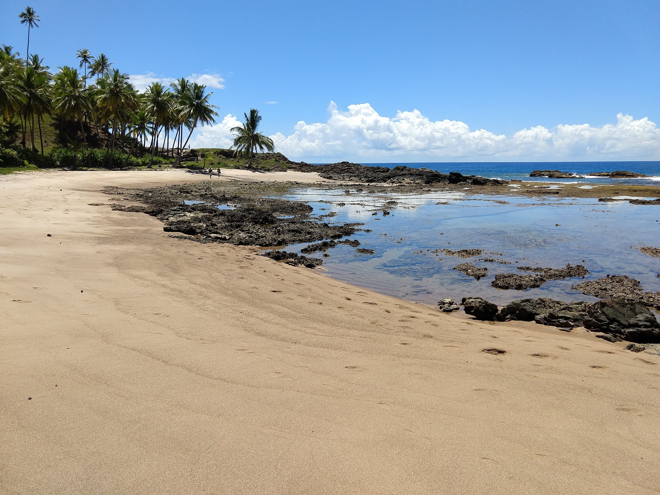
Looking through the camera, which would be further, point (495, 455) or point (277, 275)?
point (277, 275)

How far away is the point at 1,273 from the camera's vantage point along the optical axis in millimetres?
6535

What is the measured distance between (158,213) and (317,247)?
818 cm

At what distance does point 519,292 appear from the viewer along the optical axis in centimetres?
968

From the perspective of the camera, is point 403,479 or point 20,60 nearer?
point 403,479

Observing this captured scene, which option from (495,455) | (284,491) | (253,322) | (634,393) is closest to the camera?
(284,491)

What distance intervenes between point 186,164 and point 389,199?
1409 inches

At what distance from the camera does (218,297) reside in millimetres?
6965

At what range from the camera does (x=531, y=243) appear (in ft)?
51.4

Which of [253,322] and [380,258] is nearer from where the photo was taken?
[253,322]

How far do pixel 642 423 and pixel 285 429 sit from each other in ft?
10.6

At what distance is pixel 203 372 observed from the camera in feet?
13.4

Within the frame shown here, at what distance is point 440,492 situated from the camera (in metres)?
2.64

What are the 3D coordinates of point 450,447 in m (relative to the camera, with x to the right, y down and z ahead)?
(0.92, 1.53, 3.10)

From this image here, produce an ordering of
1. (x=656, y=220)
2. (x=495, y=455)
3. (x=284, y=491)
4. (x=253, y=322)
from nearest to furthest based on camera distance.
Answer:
(x=284, y=491), (x=495, y=455), (x=253, y=322), (x=656, y=220)

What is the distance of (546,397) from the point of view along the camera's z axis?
4094 millimetres

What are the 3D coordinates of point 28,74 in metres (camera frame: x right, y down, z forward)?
(-30.30, -17.37, 40.72)

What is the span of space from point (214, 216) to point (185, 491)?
1597 centimetres

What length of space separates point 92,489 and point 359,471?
1.68 metres

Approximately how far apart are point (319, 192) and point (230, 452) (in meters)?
36.0

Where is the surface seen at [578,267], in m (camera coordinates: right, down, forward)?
(7.15, 0.56, 11.66)

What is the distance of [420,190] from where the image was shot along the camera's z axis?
42.1 metres

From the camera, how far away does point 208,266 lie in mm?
9312
